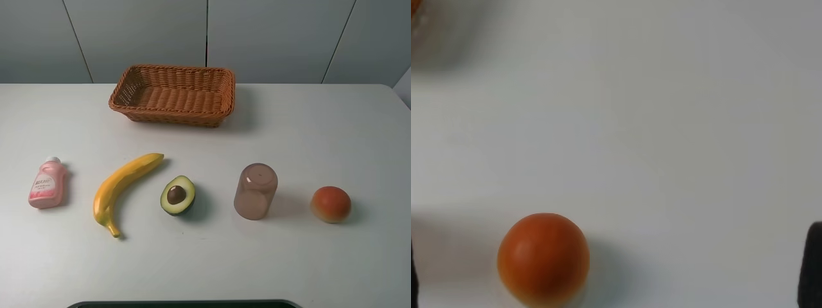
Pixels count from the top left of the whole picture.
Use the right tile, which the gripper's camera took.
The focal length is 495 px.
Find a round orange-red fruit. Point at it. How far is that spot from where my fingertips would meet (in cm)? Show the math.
Where the fingertips would meet: at (607, 241), depth ≈ 12.0 cm
Round orange-red fruit: at (544, 255), depth ≈ 33.1 cm
Forward = object depth - fingertip depth = 33.1 - 12.0 = 21.1 cm
Right of the fingertips ≈ -3.4 cm
Down from the fingertips ≈ 6.4 cm
Distance = √(forward² + right² + down²) = √(21.1² + (-3.4)² + 6.4²) = 22.3 cm
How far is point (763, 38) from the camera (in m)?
0.584
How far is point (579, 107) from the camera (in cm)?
49.9
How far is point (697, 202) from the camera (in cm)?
43.0
